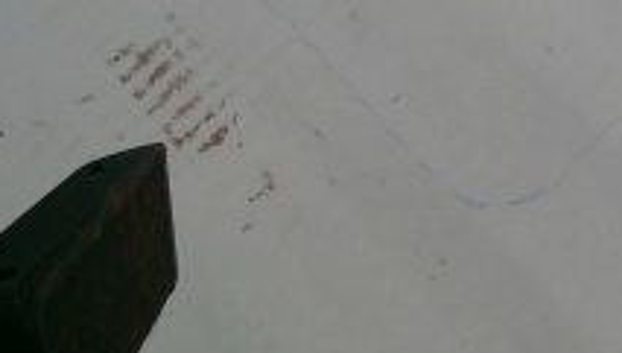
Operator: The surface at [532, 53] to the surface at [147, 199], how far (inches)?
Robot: Around 8.8 in.
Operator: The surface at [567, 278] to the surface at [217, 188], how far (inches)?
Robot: Around 5.9 in.
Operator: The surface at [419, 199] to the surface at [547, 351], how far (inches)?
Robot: Around 3.0 in.
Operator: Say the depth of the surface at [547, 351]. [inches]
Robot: Around 9.5 in.
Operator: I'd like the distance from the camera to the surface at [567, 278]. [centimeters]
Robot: Around 24.6 cm.
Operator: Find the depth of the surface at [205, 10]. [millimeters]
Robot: Around 300 mm.
